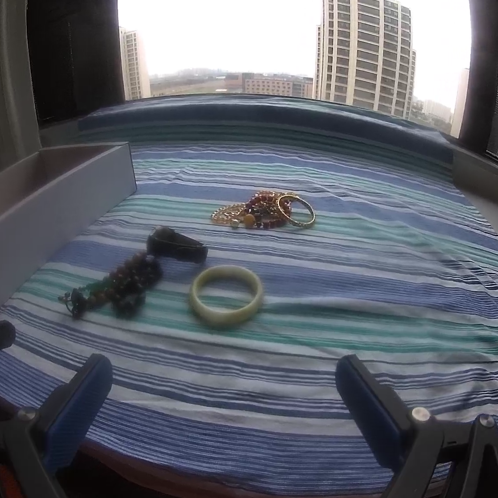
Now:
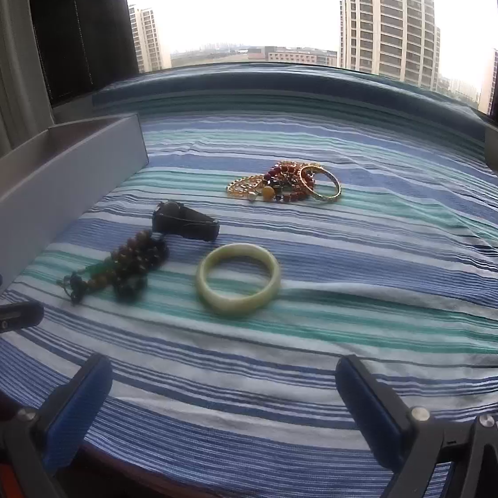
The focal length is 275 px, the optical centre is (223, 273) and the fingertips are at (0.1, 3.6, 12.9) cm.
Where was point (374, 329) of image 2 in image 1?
[348, 335]
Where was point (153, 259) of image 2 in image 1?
[148, 278]
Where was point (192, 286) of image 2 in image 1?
[186, 302]
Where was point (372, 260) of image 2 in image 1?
[344, 277]
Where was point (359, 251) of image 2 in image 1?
[332, 270]
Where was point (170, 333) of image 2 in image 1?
[168, 343]
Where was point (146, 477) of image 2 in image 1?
[152, 472]
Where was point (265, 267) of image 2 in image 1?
[250, 285]
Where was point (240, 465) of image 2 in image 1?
[240, 453]
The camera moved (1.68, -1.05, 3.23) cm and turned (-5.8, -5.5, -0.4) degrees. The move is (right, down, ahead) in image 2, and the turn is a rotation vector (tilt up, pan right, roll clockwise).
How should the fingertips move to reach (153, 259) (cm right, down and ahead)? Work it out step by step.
Same point in image 1: (148, 278)
Lens distortion: small
With the camera's turn undone = (148, 278) rotated by (5.8, 5.5, 0.4) degrees = (176, 250)
Shift in x = 176 - 153 = 23 px
Pixels from centre = 176 - 223 = -47 px
Depth = (focal length * move right - pixels from centre * move ahead) / shift = (275 * 1.68 - (-47) * 3.23) / 23 = (462 - (-151.81)) / 23 = 613.81 / 23 = 26.7 cm
Right of the camera ~ -7.0 cm
Down from the camera ~ -1.4 cm
From the fingertips = (right, down, depth) - fingertips = (-7.0, -1.4, 26.7) - (0.1, 3.6, 12.9) = (-7.1, -5.0, 13.8) cm
Between the fingers? no
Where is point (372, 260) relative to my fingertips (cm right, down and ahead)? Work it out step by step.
Same point in image 1: (344, 277)
Lens distortion: too large to triangulate
Estimated depth ~ 25.5 cm
Right of the camera ~ 15.5 cm
Down from the camera ~ -1.3 cm
From the fingertips = (right, down, depth) - fingertips = (15.5, -1.3, 25.5) - (0.1, 3.6, 12.9) = (15.4, -4.9, 12.6) cm
Between the fingers? no
